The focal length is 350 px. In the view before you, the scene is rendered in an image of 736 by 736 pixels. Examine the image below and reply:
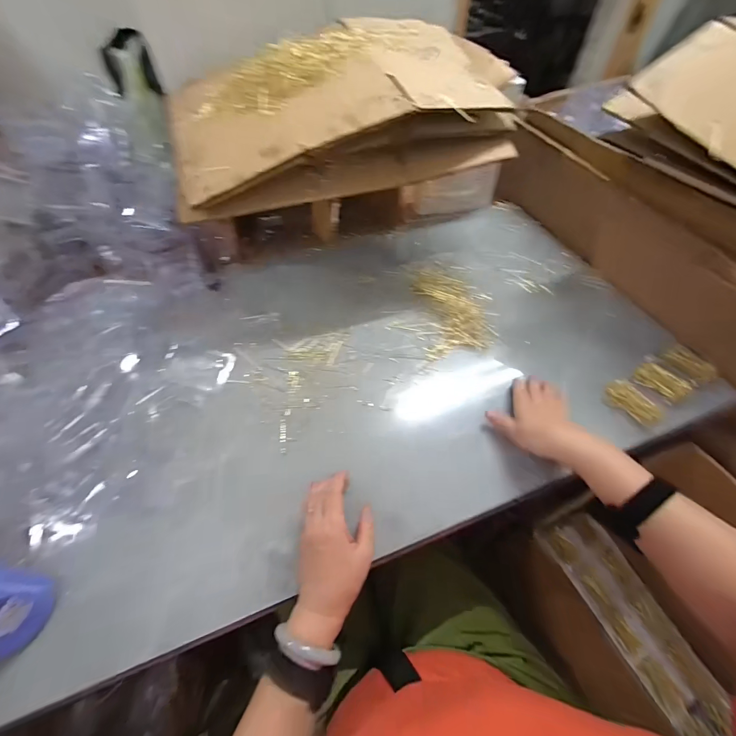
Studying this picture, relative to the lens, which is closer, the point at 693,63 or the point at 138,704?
the point at 693,63

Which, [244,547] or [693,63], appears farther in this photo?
[693,63]

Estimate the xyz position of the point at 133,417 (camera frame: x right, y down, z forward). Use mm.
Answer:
(-330, 70, 490)

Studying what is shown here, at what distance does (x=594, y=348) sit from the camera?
63.4cm

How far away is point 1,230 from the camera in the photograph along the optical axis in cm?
54.3

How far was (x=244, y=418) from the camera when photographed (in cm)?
49.9

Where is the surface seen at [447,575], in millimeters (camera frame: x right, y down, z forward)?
(126, 328, 552)

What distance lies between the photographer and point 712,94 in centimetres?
47.7

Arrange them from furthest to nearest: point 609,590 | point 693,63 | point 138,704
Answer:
point 609,590, point 138,704, point 693,63

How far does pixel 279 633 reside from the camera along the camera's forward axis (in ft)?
1.131

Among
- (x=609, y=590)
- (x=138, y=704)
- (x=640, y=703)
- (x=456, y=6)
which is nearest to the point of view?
(x=640, y=703)

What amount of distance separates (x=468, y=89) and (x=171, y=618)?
0.807 metres

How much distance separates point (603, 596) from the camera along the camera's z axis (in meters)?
0.733

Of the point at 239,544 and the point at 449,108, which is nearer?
the point at 239,544

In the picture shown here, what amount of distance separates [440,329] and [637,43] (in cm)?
140.9

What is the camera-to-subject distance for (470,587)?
0.549m

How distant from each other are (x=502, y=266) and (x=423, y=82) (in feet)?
1.203

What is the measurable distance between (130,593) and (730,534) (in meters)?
0.597

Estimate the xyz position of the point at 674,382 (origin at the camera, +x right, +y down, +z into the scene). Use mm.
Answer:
(469, 22, 534)

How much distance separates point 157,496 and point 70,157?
60.7cm

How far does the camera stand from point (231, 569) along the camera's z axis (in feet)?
1.315

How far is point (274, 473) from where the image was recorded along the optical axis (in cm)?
46.3

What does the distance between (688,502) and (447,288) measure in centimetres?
45.5
